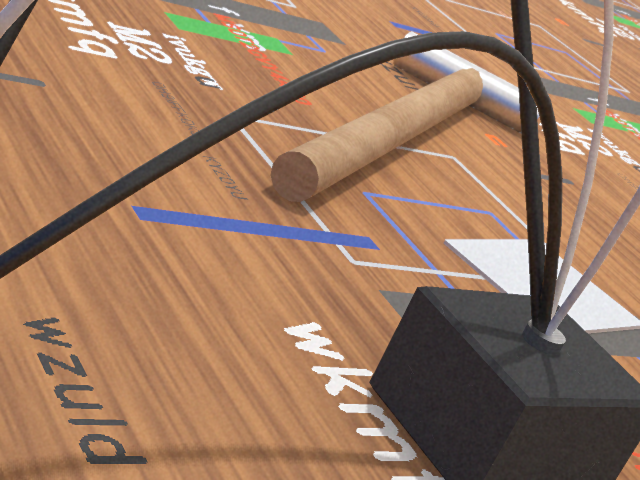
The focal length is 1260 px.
Estimate how far from the lens pixel (x=608, y=411) is. Use millimetres. Use a full sentence. Relative to the camera, pixel (x=608, y=411) sits at a depth of 442 mm.
Estimate how far from the lens the hammer at (x=396, y=122) is. Use millimetres. Use a full sentence. Relative to the camera, the hammer at (x=396, y=122) sits at a depth of 707 mm.
Estimate how far from the lens pixel (x=188, y=258) is. Use millimetres. Use a full sentence. Relative to the camera, pixel (x=188, y=258) sits at a depth of 515 mm.
Estimate how far from the lens pixel (x=152, y=269) is. Use millimetres. Use a full sentence. Relative to the camera, pixel (x=152, y=269) sits at a depth of 495 mm.
Estimate how far from the lens pixel (x=602, y=339) is. Use millimetres. Use a full sentence. Relative to the camera, pixel (x=602, y=339) sits at a depth of 616 mm.
Estimate how far from the lens pixel (x=537, y=354) is. Use millimetres. Use a full sentence. Relative to the camera, pixel (x=537, y=354) sits at a depth of 450 mm.
Pixel (x=518, y=444) is how far from the camera (millimetres)? Use a full sentence. Seen from the camera, pixel (x=518, y=444) lies at a depth of 427 mm.
Tell me the distance from the camera to pixel (x=615, y=378). Use millimetres. Use a full sentence. The distance between the lens and pixel (x=615, y=378) is 459 mm.
